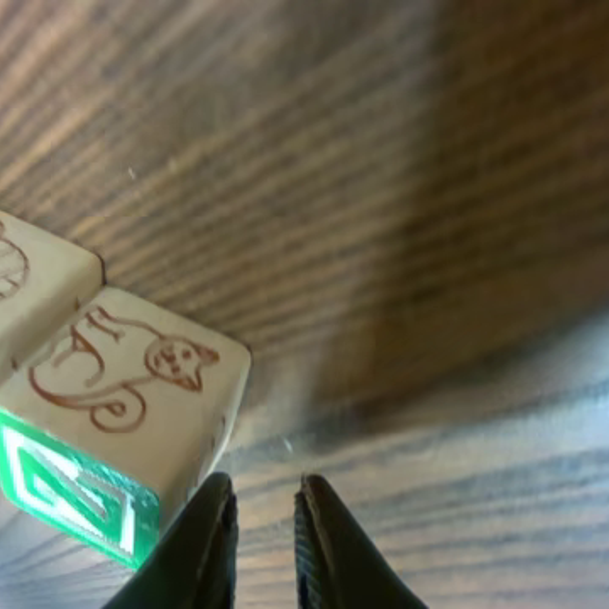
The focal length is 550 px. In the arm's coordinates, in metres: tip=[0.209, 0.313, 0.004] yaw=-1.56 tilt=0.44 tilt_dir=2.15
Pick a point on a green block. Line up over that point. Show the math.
Green block: at (61, 484)
Where the gripper would land: (288, 443)
Offset right in the image ≈ -0.026 m
Offset up in the image ≈ 0.012 m (as if seen from straight overhead; perspective puts the point's pixel below the landing spot)
Image right, in the arm's axes = (cos(yaw), sin(yaw)) = (cos(-1.56), sin(-1.56)) = (0.011, -1.000)
Image up, in the arm's axes = (-sin(yaw), cos(yaw)) = (1.000, 0.011)
Move = offset right × image right + offset up × image up = -0.026 × (0.011, -1.000) + 0.012 × (1.000, 0.011) = (0.012, 0.026) m
New position = tip + move = (0.209, 0.313) + (0.012, 0.026) = (0.221, 0.339) m
Length of the move = √(0.012² + 0.026²) = 0.029 m
Already lined up (within 0.02 m)? 0.029 ≥ 0.02, so no
